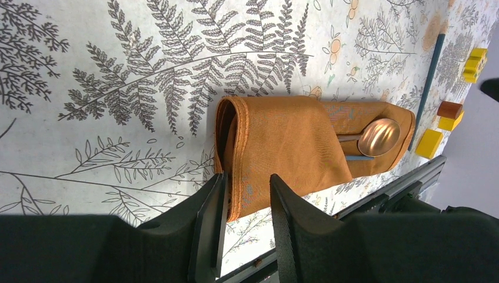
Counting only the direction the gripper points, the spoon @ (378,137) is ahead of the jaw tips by 4.0 inches.
